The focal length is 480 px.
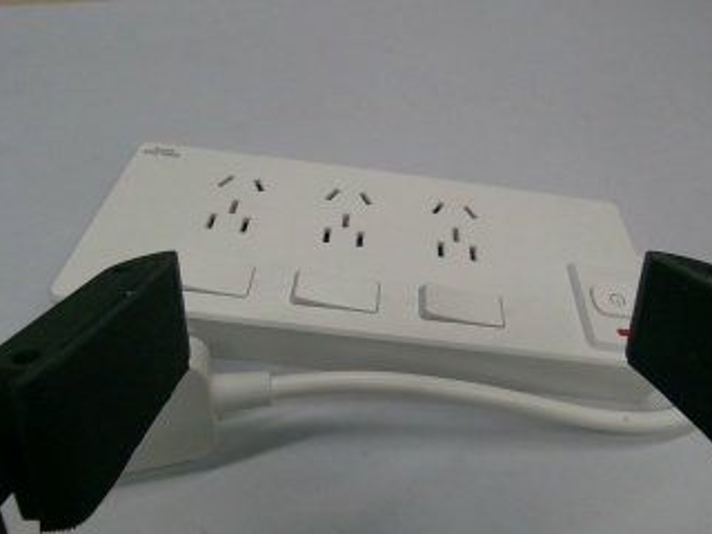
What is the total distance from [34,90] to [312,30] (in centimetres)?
18.0

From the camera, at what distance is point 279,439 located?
0.16m

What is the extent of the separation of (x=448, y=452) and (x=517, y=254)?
0.08 metres

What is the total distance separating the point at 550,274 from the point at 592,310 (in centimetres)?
2.1

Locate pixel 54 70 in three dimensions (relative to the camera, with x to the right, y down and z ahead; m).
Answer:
(-0.176, -0.115, 0.288)

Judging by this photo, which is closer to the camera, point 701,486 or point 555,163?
point 701,486

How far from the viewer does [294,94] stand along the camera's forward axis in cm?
29.3

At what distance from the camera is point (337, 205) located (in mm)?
198

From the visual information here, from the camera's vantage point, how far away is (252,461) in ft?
0.50

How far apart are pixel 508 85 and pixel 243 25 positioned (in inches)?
7.48

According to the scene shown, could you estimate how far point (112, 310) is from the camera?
0.07m

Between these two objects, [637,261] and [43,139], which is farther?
[43,139]

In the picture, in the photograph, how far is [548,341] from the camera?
0.16 metres

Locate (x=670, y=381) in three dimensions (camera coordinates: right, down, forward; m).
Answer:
(0.056, 0.020, 0.083)

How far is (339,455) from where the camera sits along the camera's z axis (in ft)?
0.52

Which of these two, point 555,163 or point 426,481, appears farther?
point 555,163

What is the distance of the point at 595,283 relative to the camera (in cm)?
18.0
